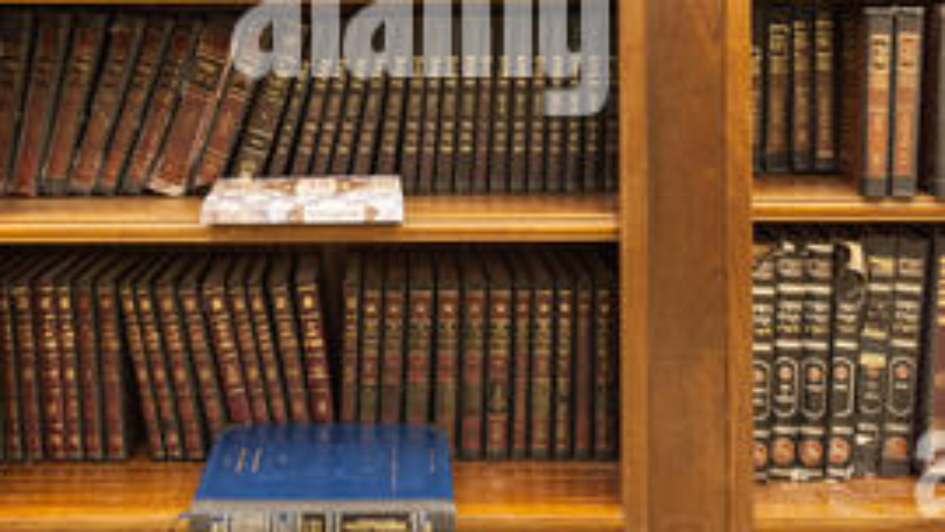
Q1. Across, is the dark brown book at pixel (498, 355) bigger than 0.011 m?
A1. Yes.

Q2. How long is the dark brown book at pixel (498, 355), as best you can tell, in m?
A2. 0.25

